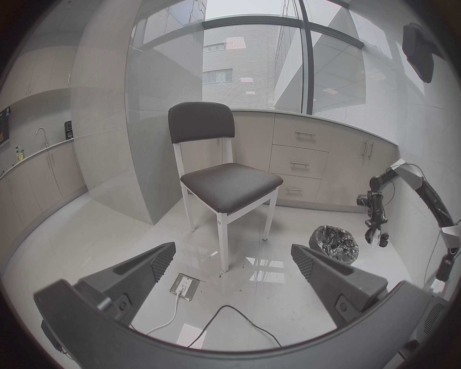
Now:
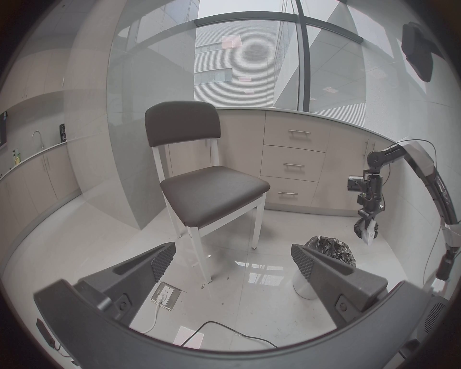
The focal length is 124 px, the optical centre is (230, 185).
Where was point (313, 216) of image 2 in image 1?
[317, 211]
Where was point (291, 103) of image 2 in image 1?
[295, 104]
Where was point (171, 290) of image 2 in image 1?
[190, 280]
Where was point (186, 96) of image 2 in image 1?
[196, 96]
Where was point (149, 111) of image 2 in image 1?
[172, 110]
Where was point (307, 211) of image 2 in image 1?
[311, 206]
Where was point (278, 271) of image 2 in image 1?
[288, 260]
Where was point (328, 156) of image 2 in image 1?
[331, 156]
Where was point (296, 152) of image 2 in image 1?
[302, 151]
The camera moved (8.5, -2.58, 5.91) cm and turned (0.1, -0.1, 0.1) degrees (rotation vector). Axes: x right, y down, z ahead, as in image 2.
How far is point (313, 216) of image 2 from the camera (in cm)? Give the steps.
In image 1: (317, 211)
Lens distortion: too large to triangulate
Depth by eye: about 97.2 cm
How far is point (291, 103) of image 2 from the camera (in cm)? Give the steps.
In image 1: (295, 104)
Lens distortion: too large to triangulate
Depth by eye: about 107.6 cm
